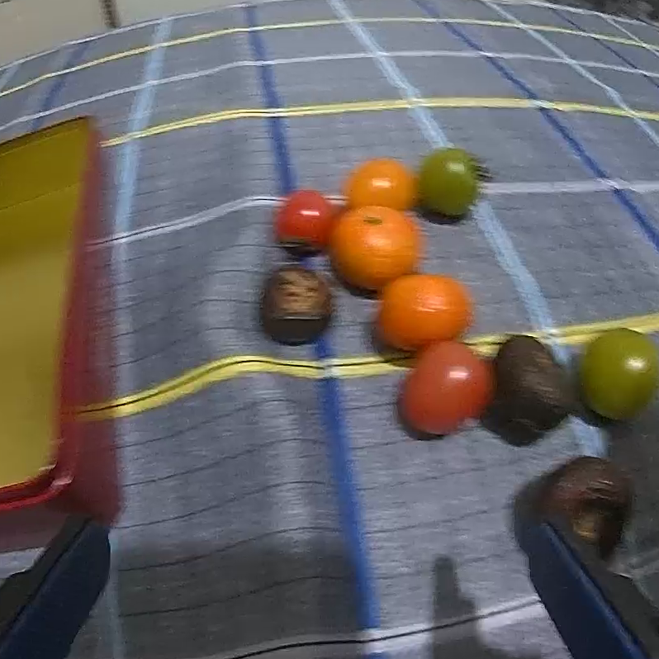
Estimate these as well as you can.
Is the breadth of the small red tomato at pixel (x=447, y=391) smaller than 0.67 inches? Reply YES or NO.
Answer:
NO
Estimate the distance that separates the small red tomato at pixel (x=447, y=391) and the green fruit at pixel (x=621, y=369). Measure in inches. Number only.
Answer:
2.8
